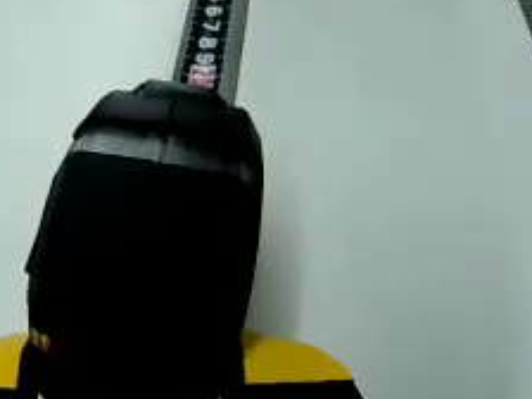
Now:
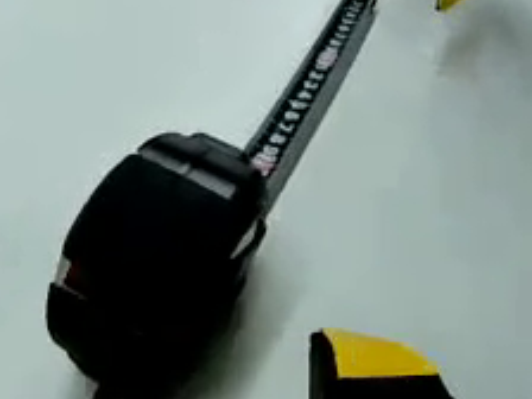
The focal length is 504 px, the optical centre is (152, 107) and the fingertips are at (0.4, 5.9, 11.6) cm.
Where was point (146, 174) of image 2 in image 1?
[111, 173]
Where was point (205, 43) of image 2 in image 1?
out of view
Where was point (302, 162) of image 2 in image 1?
[244, 57]
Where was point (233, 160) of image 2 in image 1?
[198, 105]
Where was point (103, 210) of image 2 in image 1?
[68, 232]
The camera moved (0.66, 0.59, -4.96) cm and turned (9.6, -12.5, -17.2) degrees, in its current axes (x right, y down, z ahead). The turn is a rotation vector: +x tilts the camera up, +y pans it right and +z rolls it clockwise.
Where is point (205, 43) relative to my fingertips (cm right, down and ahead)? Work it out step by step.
Match in image 1: out of view, so can't triangulate
Depth by eye ≈ 32.9 cm
Right of the camera = (x − centre x) × depth ÷ focal length = (205 − 152) × 32.9 ÷ 504 = 3.5 cm
Down from the camera = (y − centre y) × depth ÷ focal length = (43 − 107) × 32.9 ÷ 504 = -4.2 cm
From the fingertips = (right, down, depth) − fingertips = (3.5, -4.2, 32.9) − (0.4, 5.9, 11.6) = (3.1, -10.1, 21.3) cm
Between the fingers? no
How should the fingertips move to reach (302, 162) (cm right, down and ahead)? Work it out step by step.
Match in image 1: (244, 57)
Lens distortion: too large to triangulate
Depth by eye ≈ 25.5 cm
Right of the camera ≈ 7.9 cm
Down from the camera ≈ 2.9 cm
From the fingertips = (right, down, depth) − fingertips = (7.9, 2.9, 25.5) − (0.4, 5.9, 11.6) = (7.5, -3.0, 13.9) cm
Between the fingers? no
